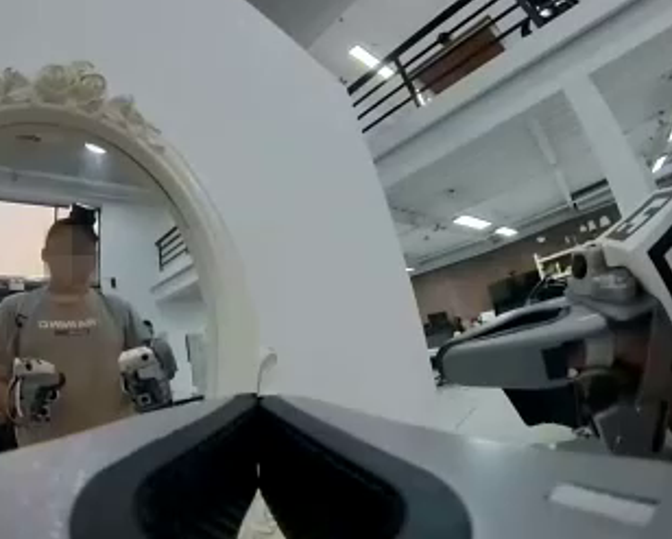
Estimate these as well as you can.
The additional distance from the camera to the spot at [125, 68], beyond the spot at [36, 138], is 5.2 in.
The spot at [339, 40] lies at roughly 180.5 in from the camera.
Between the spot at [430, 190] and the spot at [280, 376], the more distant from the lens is the spot at [430, 190].
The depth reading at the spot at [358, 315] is 30.7 in.
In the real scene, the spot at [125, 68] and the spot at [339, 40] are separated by 208.4 in, point to point.
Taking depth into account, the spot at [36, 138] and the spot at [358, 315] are 28.5 in apart.
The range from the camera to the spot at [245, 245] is 22.3 in.
